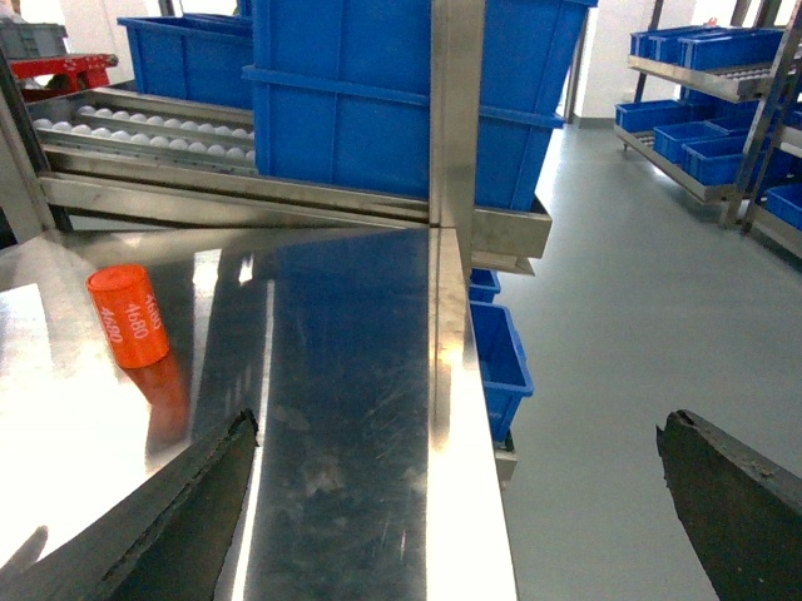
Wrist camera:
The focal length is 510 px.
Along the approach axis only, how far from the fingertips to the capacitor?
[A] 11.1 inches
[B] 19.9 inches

A

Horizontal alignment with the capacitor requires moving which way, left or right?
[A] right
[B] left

B

